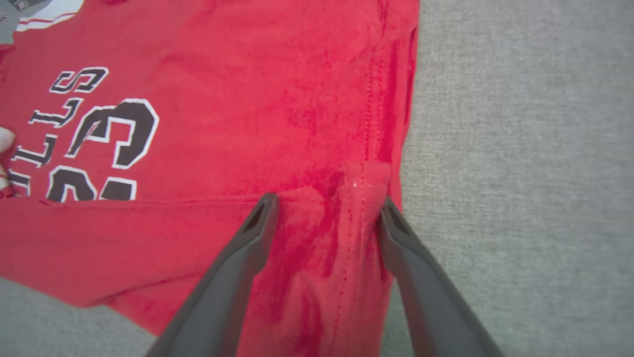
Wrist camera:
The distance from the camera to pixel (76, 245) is 13.7 cm.
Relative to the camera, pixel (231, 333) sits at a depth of 6.4 cm.
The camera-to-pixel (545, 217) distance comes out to 9.2 cm.
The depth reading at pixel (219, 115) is 13.4 cm.
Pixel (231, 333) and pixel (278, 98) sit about 10.7 cm from each other.
